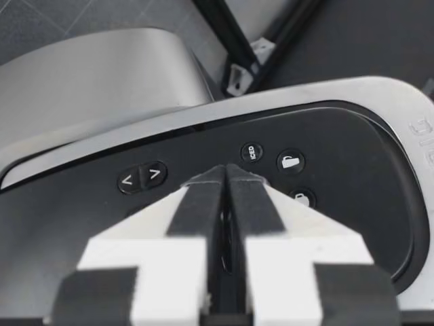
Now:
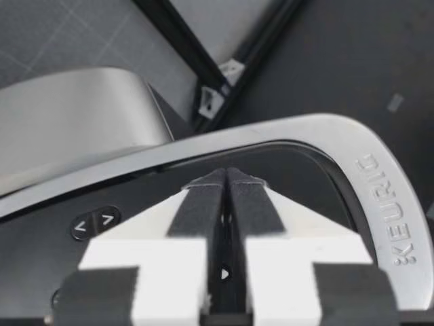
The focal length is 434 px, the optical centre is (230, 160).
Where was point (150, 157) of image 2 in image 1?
[196, 115]
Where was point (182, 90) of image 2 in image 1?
[212, 66]
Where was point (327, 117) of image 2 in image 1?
[379, 80]
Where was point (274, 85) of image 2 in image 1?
[304, 65]
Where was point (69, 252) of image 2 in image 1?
[113, 205]
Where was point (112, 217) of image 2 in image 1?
[159, 172]
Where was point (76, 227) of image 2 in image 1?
[122, 181]
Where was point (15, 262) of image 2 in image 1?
[58, 214]
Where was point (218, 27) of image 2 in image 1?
[251, 2]
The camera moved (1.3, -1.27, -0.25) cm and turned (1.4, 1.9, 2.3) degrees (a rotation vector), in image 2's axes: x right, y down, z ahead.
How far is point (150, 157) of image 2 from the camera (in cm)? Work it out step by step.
Same point in image 1: (196, 115)
Lens distortion: small
Corrected for the turn = (196, 115) rotated by (-1.4, -1.9, -2.3) degrees = (180, 127)
Parallax in x = 180 − 150 = 30 px
Pixels from centre = 180 − 230 = -50 px
Depth = (focal length × move right − pixels from centre × move ahead) ÷ parallax = (434 × 1.3 − (-50) × (-0.25)) ÷ 30 = (564.2 − 12.5) ÷ 30 = 551.7 ÷ 30 = 18.4 cm
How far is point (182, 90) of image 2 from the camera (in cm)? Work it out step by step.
Same point in image 1: (212, 66)
Lens distortion: small
Corrected for the turn = (212, 66) rotated by (-1.4, -1.9, -2.3) degrees = (194, 78)
Parallax in x = 194 − 182 = 12 px
Pixels from centre = 194 − 230 = -36 px
Depth = (focal length × move right − pixels from centre × move ahead) ÷ parallax = (434 × 1.3 − (-36) × (-0.25)) ÷ 12 = (564.2 − 9) ÷ 12 = 555.2 ÷ 12 = 46.3 cm
